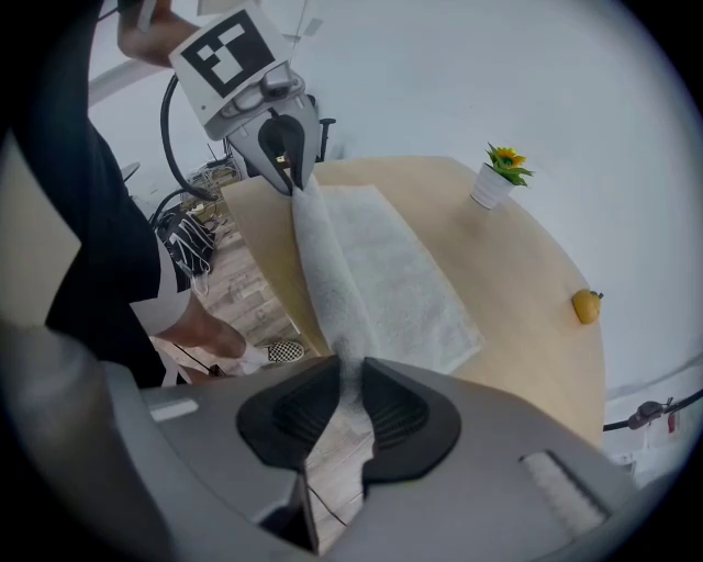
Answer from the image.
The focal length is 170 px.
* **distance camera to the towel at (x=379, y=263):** 7.1 in
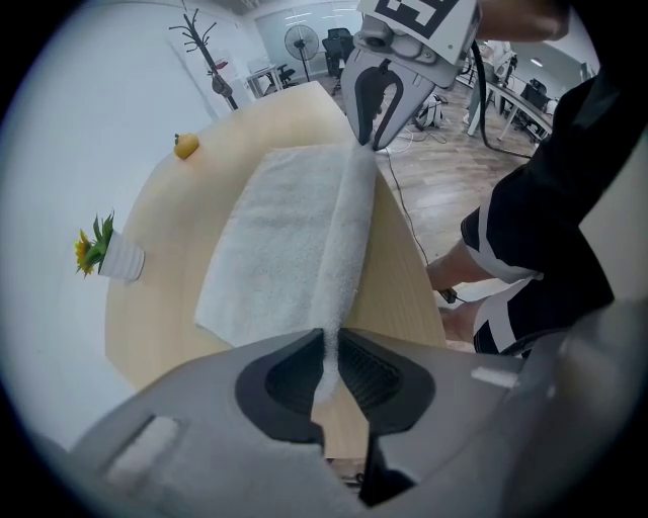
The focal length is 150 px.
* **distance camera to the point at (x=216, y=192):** 9.4 in
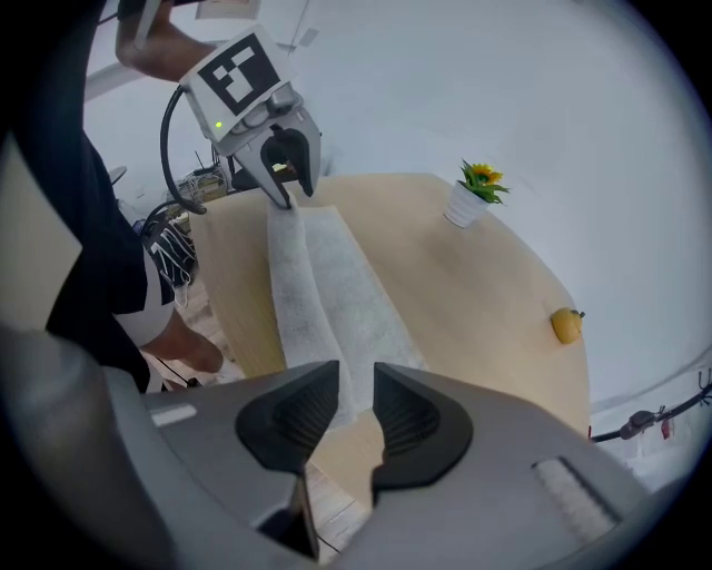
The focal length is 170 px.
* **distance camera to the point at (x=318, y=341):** 6.0 in
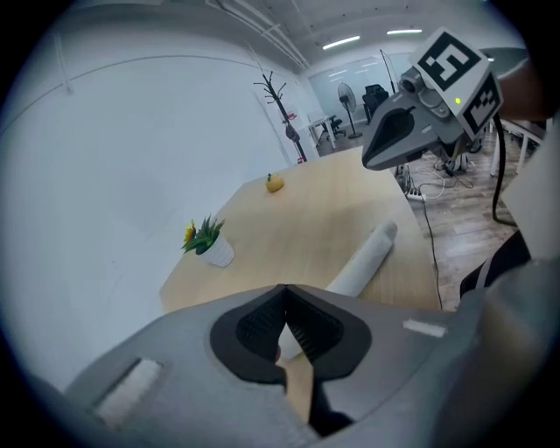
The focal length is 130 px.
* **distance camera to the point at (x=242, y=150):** 45.7 in
